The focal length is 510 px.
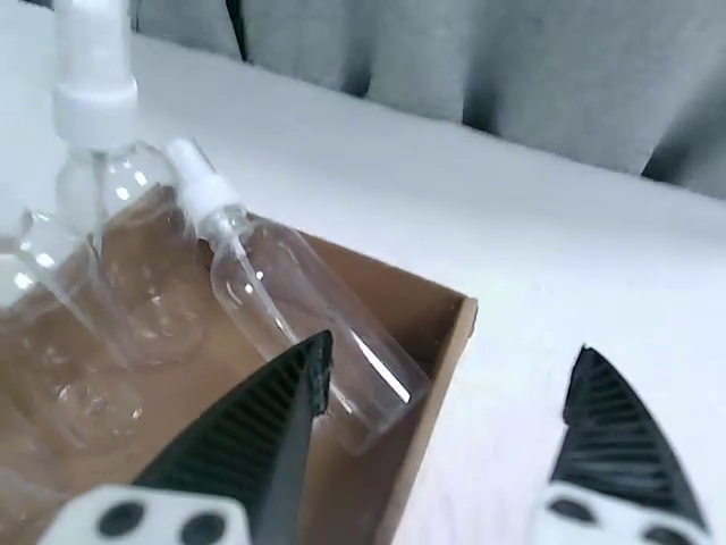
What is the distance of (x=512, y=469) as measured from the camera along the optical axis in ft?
0.711

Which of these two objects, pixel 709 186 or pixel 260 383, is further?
pixel 709 186

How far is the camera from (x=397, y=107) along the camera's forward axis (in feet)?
1.199

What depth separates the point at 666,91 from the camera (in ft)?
0.941

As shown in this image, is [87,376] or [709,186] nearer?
[87,376]

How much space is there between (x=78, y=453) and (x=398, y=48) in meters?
0.279

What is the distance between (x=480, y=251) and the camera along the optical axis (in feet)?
0.974

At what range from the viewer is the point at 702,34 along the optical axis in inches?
10.23

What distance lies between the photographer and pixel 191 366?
0.237 metres

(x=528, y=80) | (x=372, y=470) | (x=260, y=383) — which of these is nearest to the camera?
(x=260, y=383)

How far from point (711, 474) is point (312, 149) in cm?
28.0

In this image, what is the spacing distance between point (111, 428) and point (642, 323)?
260 millimetres

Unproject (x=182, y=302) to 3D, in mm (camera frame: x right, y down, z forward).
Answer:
(-88, 18, 260)

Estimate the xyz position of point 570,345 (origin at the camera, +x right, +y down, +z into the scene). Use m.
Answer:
(0.107, 0.039, 0.258)

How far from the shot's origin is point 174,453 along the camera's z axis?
0.283 ft

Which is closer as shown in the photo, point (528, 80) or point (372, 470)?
point (372, 470)

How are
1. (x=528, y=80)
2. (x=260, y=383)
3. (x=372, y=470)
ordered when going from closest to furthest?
(x=260, y=383), (x=372, y=470), (x=528, y=80)

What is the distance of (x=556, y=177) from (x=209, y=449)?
31.1cm

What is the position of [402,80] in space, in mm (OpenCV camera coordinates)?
(31, -125, 344)

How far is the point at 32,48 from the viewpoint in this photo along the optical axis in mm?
411

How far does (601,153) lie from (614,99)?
0.138 feet

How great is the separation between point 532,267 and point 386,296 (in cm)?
10.6

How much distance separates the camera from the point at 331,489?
0.206 meters
